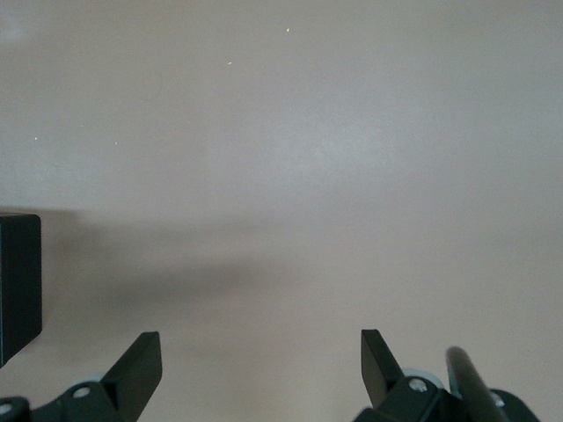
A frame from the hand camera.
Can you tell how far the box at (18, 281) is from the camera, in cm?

53.2 cm

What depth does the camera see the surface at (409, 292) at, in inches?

24.6 in

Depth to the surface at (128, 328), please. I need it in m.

0.619 m

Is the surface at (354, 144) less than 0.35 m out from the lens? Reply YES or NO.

NO

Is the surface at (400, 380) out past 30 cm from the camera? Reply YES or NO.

NO

